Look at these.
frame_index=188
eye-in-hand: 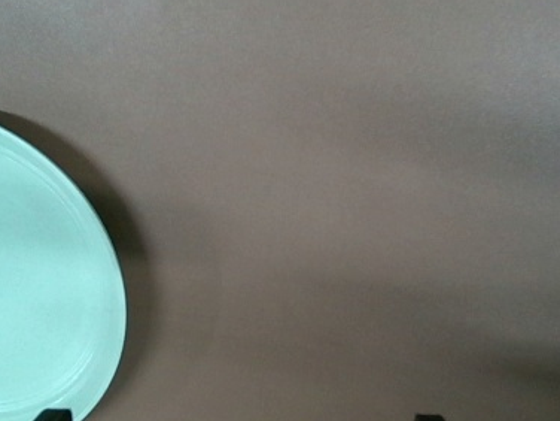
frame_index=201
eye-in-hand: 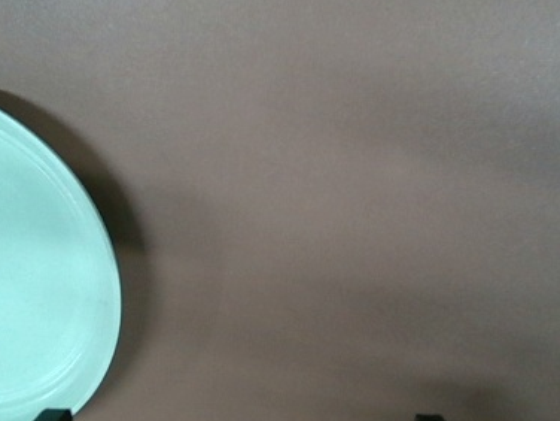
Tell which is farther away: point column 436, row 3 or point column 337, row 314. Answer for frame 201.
point column 337, row 314
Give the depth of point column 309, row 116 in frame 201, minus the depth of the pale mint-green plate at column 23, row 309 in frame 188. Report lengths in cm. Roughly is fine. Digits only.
-4
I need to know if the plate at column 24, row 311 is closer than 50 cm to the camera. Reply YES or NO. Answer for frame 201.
YES
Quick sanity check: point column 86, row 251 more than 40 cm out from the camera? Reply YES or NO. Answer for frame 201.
NO
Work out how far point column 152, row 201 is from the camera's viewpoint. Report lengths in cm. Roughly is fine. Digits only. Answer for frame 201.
29
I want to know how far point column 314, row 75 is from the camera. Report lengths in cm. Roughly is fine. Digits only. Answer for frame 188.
28
